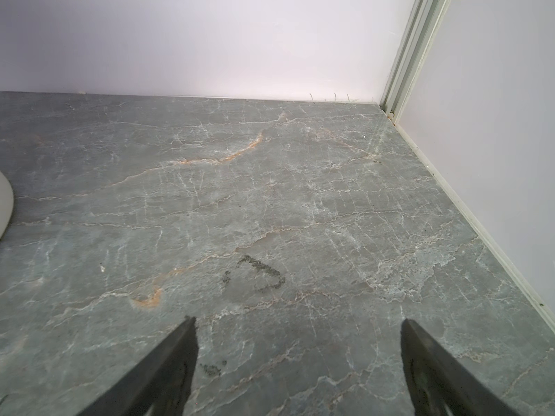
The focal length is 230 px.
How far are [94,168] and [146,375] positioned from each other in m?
0.262

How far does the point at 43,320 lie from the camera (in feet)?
0.562

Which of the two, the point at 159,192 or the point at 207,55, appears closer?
the point at 159,192

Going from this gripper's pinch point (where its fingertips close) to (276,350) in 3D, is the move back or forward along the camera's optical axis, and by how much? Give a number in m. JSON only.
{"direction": "forward", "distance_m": 0.065}

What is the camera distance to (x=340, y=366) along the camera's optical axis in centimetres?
15.5

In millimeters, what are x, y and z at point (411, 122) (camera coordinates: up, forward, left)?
(143, 392, -241)

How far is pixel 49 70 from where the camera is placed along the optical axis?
366mm

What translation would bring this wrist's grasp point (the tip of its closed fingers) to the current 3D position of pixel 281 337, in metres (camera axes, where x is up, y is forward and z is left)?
(-0.037, 0.070, 0.004)

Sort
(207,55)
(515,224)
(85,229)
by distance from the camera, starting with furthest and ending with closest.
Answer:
1. (207,55)
2. (515,224)
3. (85,229)

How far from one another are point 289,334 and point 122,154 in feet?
0.846

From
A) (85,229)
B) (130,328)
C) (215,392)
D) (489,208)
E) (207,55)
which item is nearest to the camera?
(215,392)

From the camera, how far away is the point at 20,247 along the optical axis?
0.205m

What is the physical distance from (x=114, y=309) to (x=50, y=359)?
3.6cm

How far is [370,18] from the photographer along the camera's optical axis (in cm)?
35.3

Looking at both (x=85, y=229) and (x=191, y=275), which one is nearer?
(x=191, y=275)

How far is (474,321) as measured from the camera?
174mm

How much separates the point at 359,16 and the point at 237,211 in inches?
13.85

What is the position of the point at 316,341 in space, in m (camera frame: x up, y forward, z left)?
(-0.088, 0.164, -0.028)

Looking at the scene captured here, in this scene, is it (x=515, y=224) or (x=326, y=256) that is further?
(x=515, y=224)

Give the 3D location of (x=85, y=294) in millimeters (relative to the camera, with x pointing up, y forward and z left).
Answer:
(-57, 183, 136)

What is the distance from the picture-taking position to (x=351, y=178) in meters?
0.275

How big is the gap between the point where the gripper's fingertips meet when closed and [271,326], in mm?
82

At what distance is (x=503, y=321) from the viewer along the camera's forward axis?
17.4cm

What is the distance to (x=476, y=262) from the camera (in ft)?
0.677

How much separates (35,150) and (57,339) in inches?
8.55

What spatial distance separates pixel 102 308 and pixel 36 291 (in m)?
0.050

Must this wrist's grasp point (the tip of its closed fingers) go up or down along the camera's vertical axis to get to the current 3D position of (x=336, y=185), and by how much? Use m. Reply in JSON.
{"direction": "up", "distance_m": 0.072}
